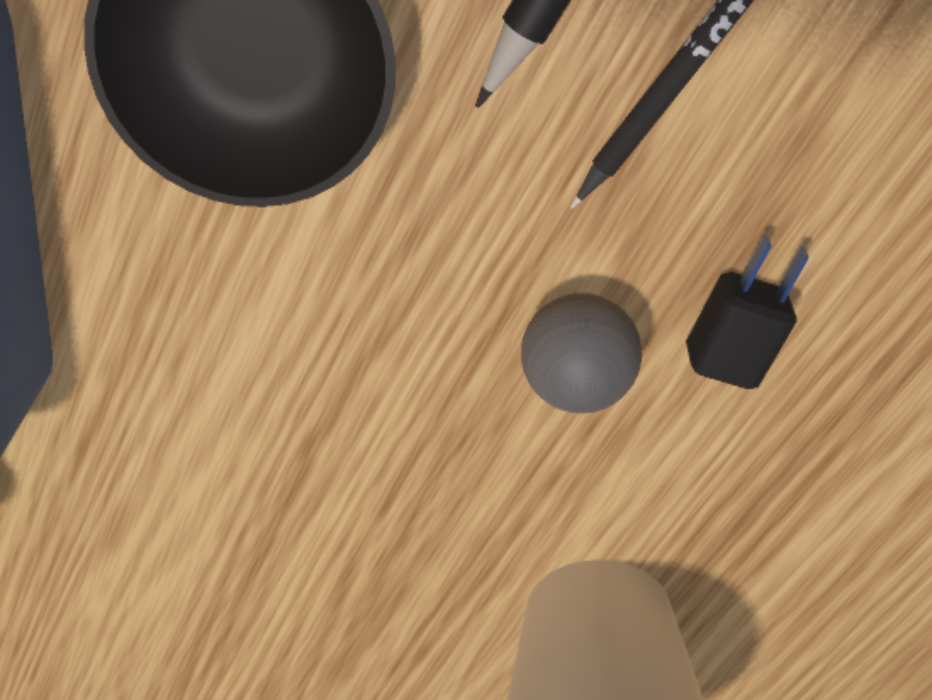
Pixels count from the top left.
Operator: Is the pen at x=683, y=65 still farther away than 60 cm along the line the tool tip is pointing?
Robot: no
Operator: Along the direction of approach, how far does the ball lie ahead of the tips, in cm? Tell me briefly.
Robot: Something like 23.5 cm.
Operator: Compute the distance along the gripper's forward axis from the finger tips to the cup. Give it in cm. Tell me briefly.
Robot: Roughly 21.1 cm.
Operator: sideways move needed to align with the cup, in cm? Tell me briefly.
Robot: Best guess: 4.8 cm right.
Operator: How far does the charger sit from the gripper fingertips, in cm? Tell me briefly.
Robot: Roughly 28.7 cm.
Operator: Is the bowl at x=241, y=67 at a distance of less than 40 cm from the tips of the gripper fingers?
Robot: yes
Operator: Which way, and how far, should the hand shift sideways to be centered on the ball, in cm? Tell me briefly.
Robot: 3.4 cm right to line up with the ball.
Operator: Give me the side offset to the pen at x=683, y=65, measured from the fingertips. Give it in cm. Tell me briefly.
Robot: Best guess: 6.0 cm right.
